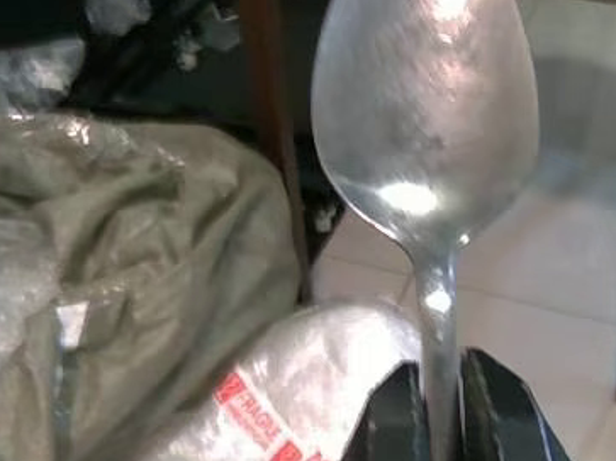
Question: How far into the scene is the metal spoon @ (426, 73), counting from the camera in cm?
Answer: Roughly 11 cm

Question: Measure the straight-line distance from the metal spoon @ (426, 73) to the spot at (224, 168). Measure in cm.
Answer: Roughly 78 cm

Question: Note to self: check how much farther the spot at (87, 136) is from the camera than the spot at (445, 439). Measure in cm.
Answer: Roughly 84 cm

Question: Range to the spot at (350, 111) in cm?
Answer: Roughly 12 cm

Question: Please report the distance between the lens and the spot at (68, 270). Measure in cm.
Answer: Roughly 75 cm

